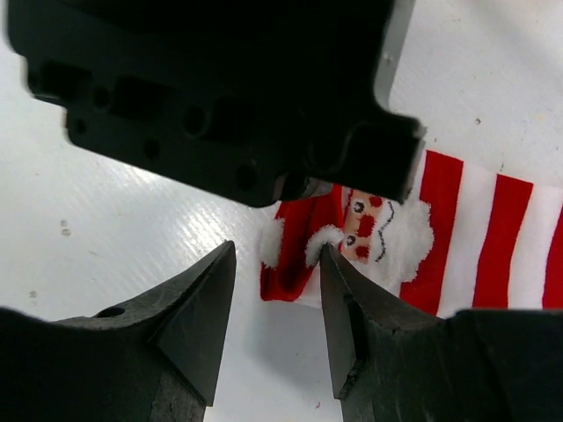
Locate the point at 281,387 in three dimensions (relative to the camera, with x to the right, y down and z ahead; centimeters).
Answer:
(-0.3, 9.1, 17.6)

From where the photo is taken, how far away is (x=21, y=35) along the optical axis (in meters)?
0.064

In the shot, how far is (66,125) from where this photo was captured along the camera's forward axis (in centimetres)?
7.0

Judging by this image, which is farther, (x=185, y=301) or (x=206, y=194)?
(x=206, y=194)

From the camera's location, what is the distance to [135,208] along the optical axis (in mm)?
183

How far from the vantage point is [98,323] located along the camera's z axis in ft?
0.214

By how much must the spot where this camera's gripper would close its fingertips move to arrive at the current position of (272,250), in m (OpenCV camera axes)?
(-0.003, 0.002, 0.024)

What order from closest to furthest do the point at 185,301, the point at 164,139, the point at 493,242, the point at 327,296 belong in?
1. the point at 164,139
2. the point at 185,301
3. the point at 327,296
4. the point at 493,242

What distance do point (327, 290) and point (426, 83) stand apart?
0.120 meters

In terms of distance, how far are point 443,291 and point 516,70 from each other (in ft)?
0.378

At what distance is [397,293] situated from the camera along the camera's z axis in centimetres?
16.5

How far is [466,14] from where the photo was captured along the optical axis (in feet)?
0.564

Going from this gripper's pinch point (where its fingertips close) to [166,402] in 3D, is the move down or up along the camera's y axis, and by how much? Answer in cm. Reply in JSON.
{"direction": "down", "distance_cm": 2.3}

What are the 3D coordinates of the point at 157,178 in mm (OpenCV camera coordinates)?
(-69, -16, 182)

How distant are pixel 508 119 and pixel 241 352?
17.9 centimetres

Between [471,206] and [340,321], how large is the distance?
114mm

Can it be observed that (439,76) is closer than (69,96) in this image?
No

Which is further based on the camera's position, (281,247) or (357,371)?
(281,247)

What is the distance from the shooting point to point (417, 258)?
16.5 centimetres

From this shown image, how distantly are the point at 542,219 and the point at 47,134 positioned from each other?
0.261 meters

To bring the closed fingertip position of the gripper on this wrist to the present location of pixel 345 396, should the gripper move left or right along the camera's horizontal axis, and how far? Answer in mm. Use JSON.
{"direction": "right", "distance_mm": 19}

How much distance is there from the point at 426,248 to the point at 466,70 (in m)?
0.091

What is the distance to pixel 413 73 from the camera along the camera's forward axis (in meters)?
0.173

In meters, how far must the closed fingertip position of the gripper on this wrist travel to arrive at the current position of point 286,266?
0.022

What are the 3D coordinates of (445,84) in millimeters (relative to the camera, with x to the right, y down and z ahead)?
(79, -63, 172)

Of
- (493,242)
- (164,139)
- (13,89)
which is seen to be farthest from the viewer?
(13,89)

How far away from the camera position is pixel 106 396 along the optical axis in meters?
0.054
